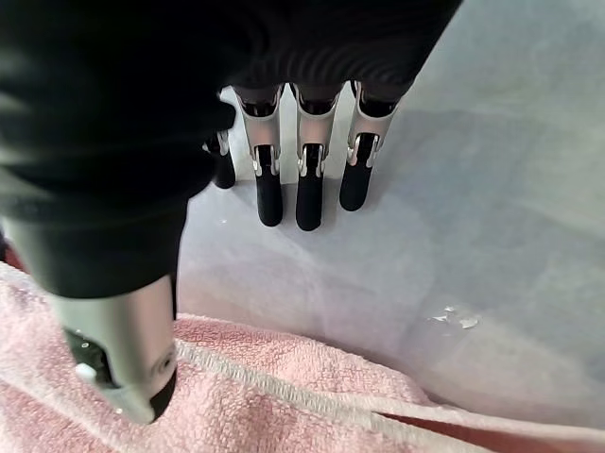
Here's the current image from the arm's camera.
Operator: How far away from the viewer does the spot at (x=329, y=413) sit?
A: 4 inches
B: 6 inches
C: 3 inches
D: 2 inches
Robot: B: 6 inches
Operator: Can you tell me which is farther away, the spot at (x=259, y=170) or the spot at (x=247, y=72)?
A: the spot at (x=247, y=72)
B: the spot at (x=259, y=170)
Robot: B: the spot at (x=259, y=170)
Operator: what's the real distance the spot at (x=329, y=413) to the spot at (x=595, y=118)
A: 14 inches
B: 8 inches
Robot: B: 8 inches
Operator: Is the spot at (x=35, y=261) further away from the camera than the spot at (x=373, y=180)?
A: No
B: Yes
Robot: A: No
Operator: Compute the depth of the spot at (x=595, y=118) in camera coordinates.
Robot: 6 inches
